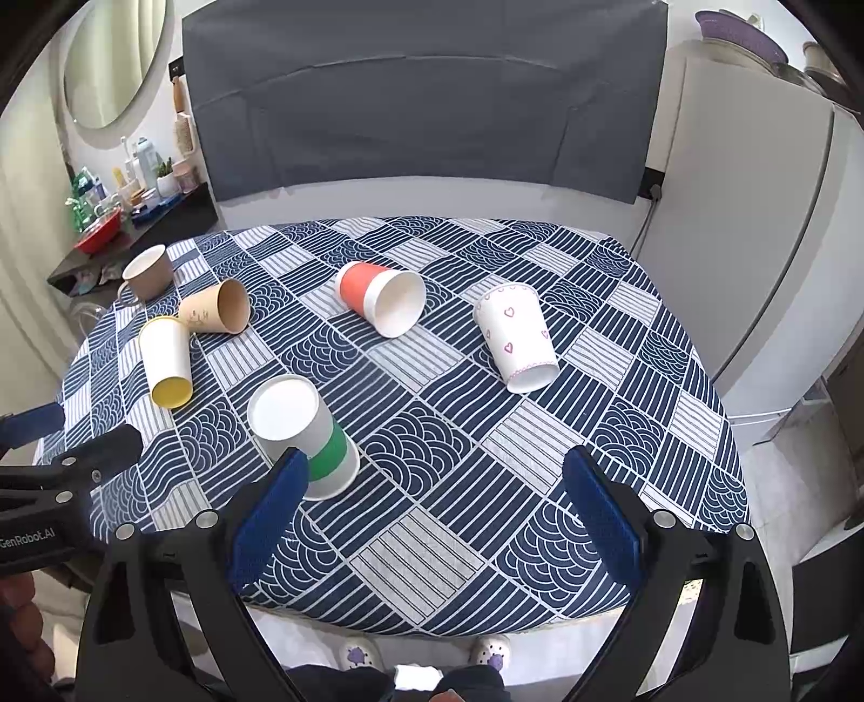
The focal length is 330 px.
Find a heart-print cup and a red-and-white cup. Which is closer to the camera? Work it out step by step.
Heart-print cup: at (508, 315), depth ≈ 30.1 cm
Red-and-white cup: at (388, 298), depth ≈ 33.6 cm
Depths: 30.1 < 33.6
Closer: heart-print cup
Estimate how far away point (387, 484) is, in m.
0.257
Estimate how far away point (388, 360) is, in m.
0.338
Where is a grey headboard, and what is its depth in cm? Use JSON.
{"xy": [304, 91], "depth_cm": 52.9}
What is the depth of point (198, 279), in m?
0.464
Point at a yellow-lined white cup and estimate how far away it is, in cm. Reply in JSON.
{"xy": [163, 339], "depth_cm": 28.3}
